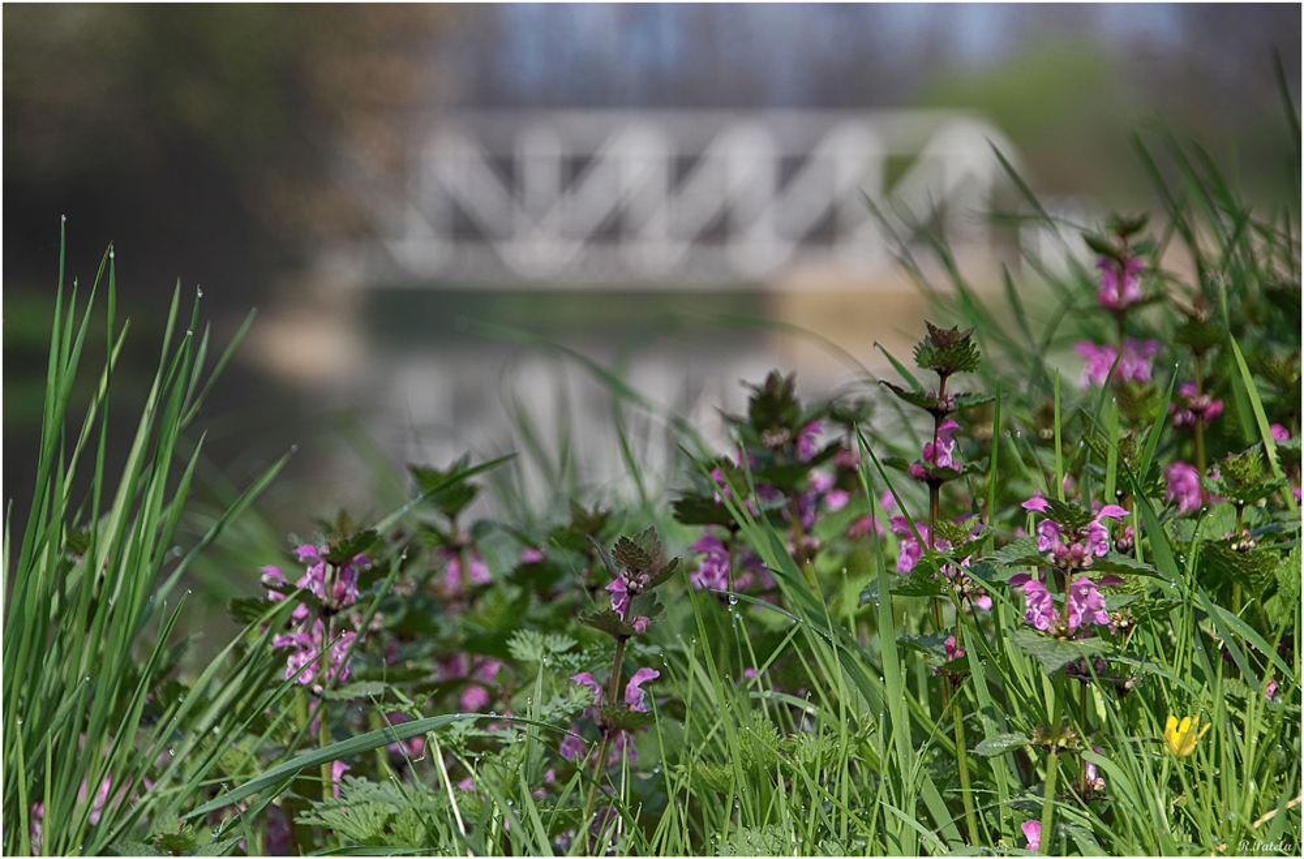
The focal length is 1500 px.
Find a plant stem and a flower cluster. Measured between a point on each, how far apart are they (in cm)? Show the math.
Plant stem: pixel (961, 748), depth ≈ 66.9 cm
Flower cluster: pixel (316, 631), depth ≈ 79.1 cm
Offset across the image ≈ 31.8 cm
Depth offset = 79.1 - 66.9 = 12.2 cm
Straight-line distance = √(offset across the image² + depth offset²) = √(31.8² + 12.2²) = 34.1 cm
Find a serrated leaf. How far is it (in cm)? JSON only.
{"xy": [1055, 648], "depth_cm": 62.4}
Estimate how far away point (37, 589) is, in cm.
68.7
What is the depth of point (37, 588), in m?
0.686
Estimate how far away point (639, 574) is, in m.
0.683
